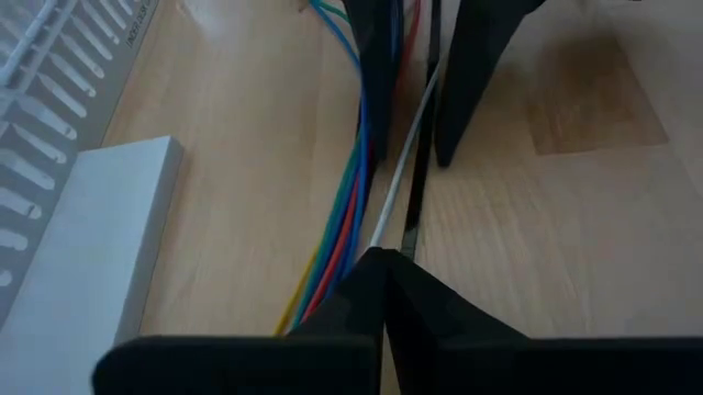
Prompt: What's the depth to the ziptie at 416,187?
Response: About 130 mm.

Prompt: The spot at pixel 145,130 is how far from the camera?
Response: About 180 mm.

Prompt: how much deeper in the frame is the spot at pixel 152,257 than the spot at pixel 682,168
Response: About 24 mm.

